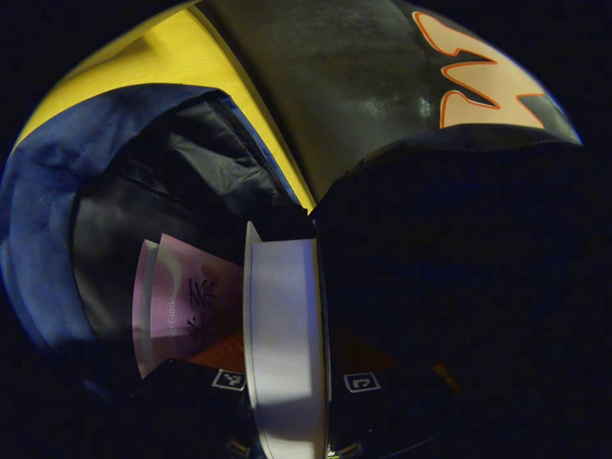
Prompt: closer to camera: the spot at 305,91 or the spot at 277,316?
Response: the spot at 277,316

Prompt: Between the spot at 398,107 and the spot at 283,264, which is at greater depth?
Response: the spot at 398,107

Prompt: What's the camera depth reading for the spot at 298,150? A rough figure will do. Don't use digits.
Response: sixteen inches

